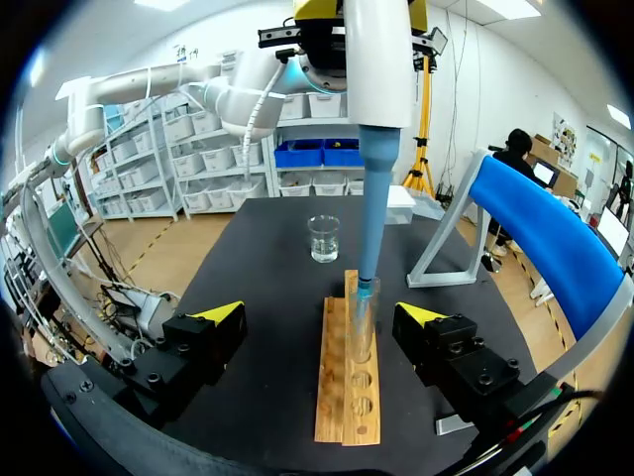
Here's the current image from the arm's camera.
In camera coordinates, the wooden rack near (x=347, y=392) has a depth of 161 mm.
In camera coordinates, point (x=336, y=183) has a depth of 2061 mm.
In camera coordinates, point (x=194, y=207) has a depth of 2091 mm.
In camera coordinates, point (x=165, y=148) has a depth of 1864 mm.
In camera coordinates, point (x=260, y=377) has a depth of 241 mm.
